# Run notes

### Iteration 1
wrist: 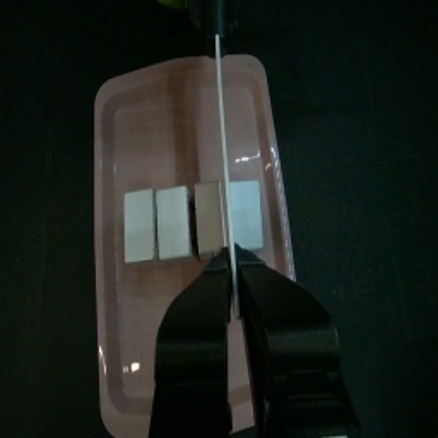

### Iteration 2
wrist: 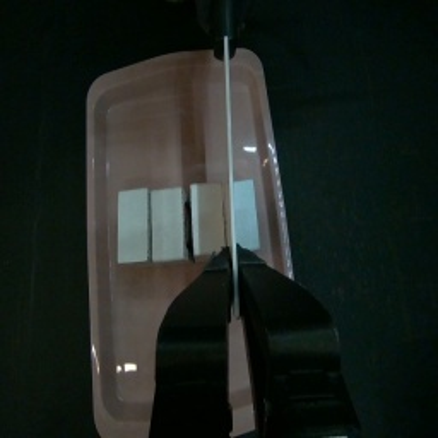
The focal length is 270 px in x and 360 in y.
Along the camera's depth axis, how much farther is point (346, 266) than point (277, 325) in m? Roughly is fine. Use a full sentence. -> Relative to the camera, point (346, 266) is deeper than point (277, 325) by 0.13 m.
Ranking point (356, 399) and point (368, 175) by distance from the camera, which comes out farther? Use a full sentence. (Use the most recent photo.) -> Of the pair point (356, 399) and point (368, 175), the one farther out is point (368, 175).
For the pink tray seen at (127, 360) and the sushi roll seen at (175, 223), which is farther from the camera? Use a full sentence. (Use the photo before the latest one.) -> From the camera's viewpoint, the farther of the pink tray seen at (127, 360) and the sushi roll seen at (175, 223) is the pink tray.
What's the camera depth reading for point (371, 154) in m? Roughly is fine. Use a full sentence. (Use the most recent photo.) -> The scene depth at point (371, 154) is 0.22 m.
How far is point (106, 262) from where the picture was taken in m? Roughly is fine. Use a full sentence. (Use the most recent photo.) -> The z-distance from the camera to point (106, 262) is 0.22 m.
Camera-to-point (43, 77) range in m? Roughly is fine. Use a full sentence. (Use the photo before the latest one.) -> The estimated depth of point (43, 77) from the camera is 0.27 m.
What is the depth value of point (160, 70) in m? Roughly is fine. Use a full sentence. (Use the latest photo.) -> Point (160, 70) is at a depth of 0.24 m.
